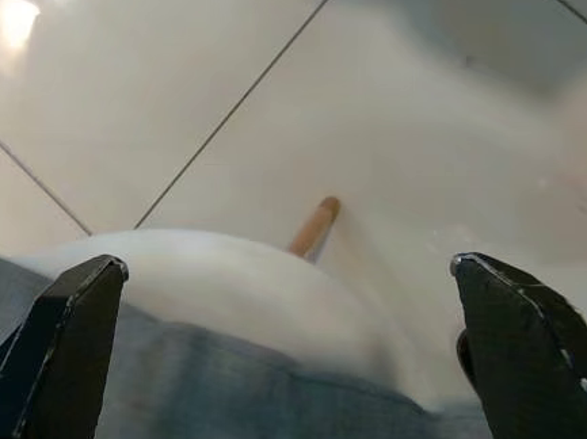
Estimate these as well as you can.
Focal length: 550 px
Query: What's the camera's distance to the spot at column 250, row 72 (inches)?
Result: Maybe 27.7 in.
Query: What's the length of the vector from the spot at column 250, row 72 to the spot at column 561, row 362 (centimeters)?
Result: I'd say 66.4 cm.
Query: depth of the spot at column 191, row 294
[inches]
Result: I'd say 10.9 in.
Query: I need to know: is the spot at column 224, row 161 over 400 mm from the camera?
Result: yes
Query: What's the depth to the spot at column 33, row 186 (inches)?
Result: The spot at column 33, row 186 sits about 32.0 in away.
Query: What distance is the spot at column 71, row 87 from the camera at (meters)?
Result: Maybe 0.793 m.
